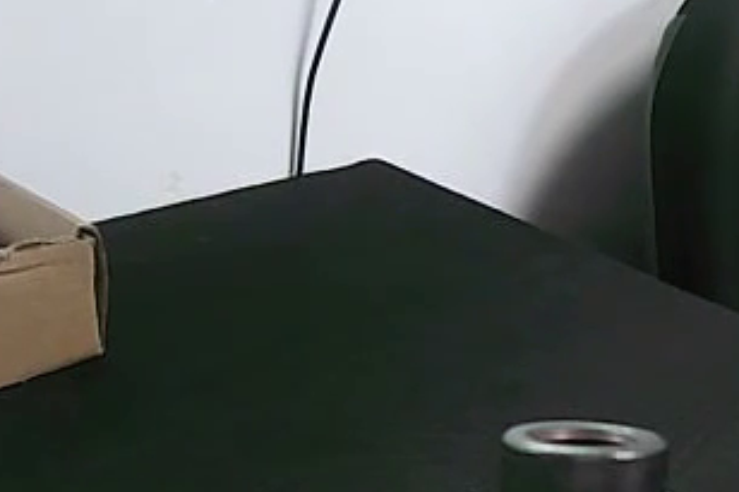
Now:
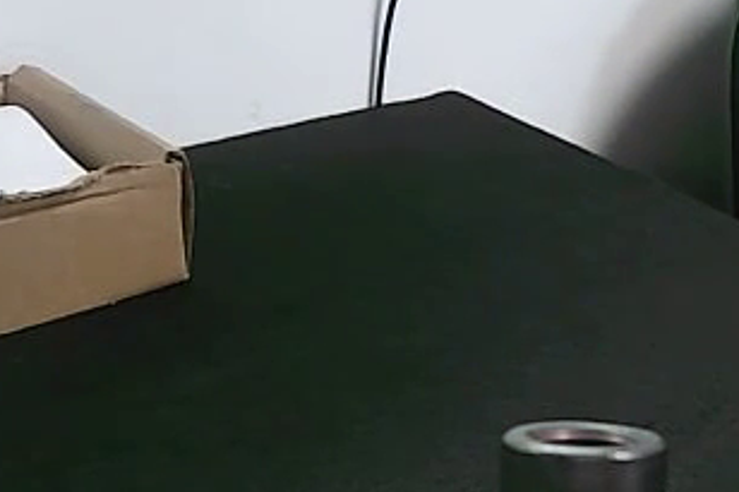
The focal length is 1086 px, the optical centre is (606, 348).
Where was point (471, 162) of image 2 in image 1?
[394, 229]
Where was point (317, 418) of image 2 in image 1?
[235, 491]
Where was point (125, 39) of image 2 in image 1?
[38, 116]
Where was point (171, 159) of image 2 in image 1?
[83, 234]
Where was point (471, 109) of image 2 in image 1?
[394, 176]
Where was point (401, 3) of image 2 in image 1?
[320, 76]
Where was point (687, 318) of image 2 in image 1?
[609, 377]
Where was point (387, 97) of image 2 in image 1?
[308, 166]
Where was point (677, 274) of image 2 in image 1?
[600, 335]
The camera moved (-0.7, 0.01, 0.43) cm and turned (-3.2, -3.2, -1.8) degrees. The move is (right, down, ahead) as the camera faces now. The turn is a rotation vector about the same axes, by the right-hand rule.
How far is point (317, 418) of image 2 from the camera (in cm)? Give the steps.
Match in image 1: (235, 491)
Lens distortion: small
Without the rotation = (235, 491) rotated by (3.2, 3.2, 1.8) degrees = (300, 417)
Disparity in x = 300 - 317 = -17 px
Pixels from centre = 300 - 606 = -306 px
Depth = (focal length * move right - pixels from centre * move ahead) / disparity = (1086 * (-0.7) - (-306) * 0.43) / (-17) = (-760.2 - (-131.58)) / (-17) = -628.62 / (-17) = 37.0 cm
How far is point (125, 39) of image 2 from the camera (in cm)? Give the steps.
Match in image 1: (38, 116)
Lens distortion: small
Without the rotation = (38, 116) rotated by (3.2, 3.2, 1.8) degrees = (114, 42)
Disparity in x = 114 - 125 = -11 px
Pixels from centre = 114 - 606 = -492 px
Depth = (focal length * move right - pixels from centre * move ahead) / disparity = (1086 * (-0.7) - (-492) * 0.43) / (-11) = (-760.2 - (-211.56)) / (-11) = -548.64 / (-11) = 49.9 cm
